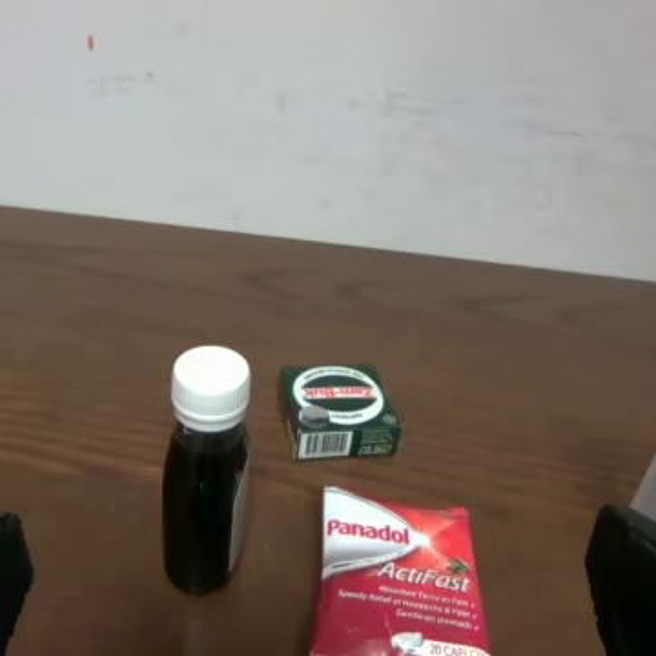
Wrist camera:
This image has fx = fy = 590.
Up or down in image to aim the gripper at the packet at pixel (401, 609):
down
estimated depth of the packet at pixel (401, 609):
23.3 cm
the packet at pixel (401, 609) L/R of the fingertips:
right
distance, fingertips to the bottle:
13.9 cm
